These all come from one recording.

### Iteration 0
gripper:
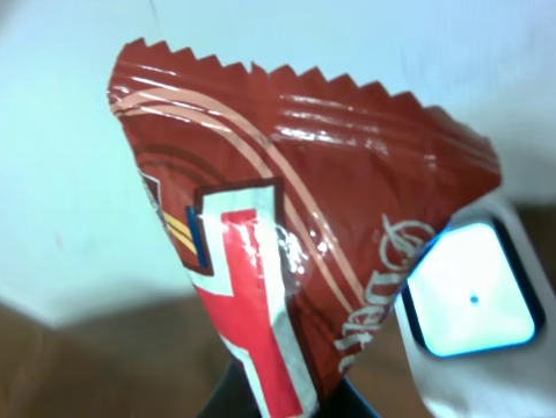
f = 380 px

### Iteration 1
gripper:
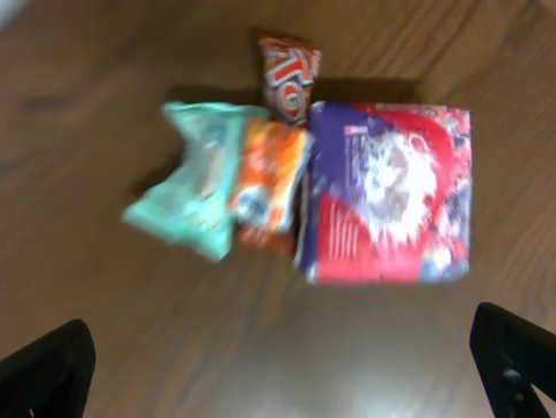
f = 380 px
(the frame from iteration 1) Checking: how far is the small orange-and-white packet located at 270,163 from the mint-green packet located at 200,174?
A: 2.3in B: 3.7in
A

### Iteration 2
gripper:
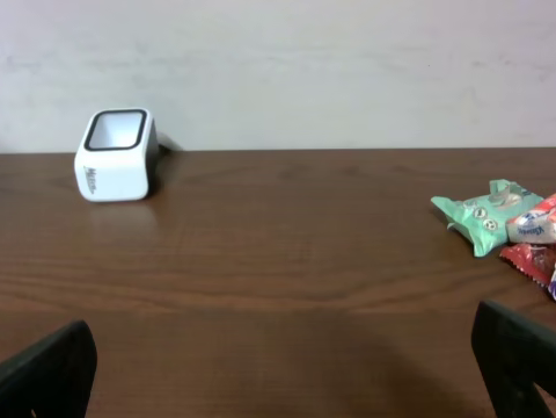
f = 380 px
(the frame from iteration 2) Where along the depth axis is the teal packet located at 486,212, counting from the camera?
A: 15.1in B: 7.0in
A
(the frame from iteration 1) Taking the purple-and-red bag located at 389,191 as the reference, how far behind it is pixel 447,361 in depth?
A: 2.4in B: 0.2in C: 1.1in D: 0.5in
A
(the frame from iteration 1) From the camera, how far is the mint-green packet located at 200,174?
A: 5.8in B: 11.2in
B
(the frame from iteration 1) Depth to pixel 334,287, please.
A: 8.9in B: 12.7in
B
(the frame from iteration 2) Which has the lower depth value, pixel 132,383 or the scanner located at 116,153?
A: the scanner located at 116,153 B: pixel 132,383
B
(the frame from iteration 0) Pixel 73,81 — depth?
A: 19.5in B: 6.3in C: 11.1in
C
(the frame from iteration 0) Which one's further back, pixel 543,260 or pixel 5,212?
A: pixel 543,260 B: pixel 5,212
B
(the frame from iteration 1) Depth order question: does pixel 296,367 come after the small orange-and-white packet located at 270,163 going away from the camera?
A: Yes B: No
A
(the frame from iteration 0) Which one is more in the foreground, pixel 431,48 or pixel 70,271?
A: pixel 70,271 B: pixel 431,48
B
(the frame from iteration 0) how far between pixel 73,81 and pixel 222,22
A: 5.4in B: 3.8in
A
